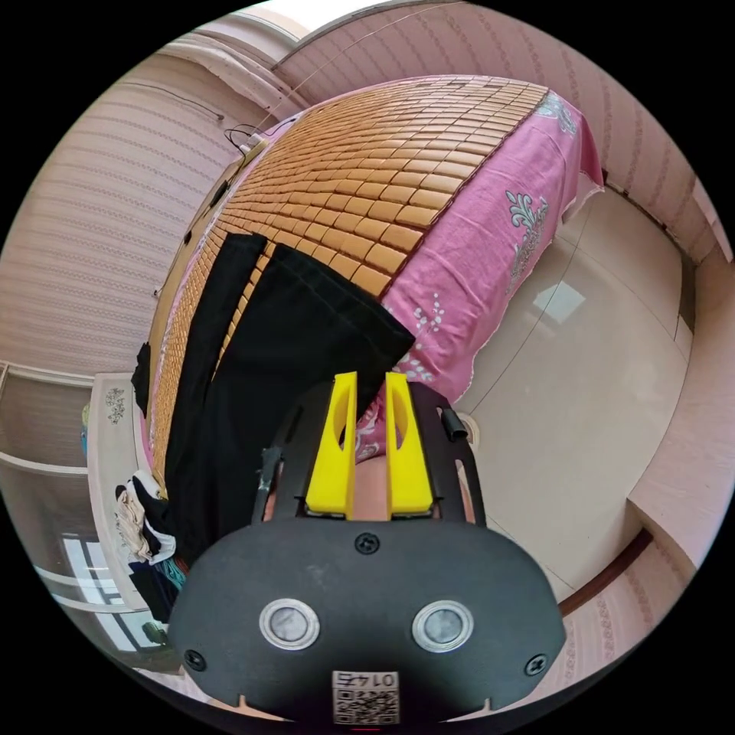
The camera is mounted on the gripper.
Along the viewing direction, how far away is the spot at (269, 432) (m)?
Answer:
0.226 m
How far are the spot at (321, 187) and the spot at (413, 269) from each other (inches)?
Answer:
8.3 in
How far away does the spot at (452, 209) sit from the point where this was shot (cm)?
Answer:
14.1 cm
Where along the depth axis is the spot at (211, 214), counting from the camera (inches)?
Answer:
24.2 in
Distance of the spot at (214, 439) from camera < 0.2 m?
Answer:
No
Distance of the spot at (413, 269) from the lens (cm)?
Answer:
15.8 cm
